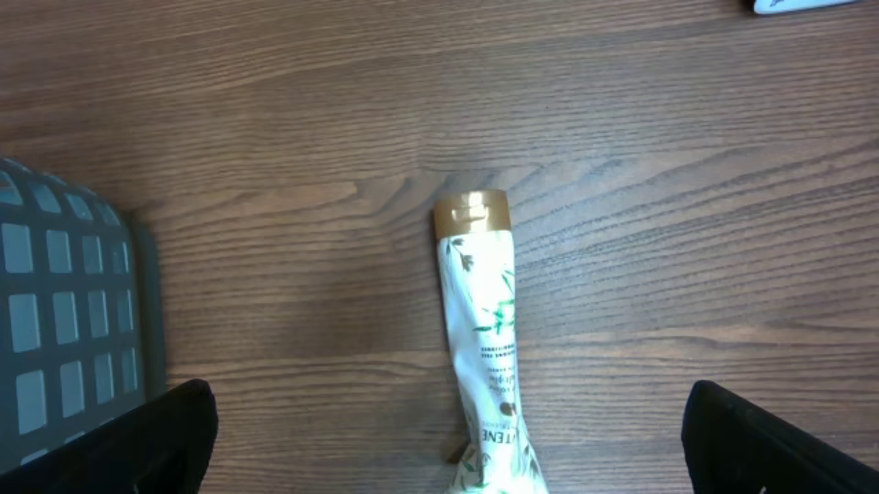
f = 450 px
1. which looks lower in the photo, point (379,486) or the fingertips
point (379,486)
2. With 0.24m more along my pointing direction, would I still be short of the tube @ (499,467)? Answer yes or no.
no
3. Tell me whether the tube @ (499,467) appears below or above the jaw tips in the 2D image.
below
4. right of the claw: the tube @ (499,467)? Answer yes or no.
yes
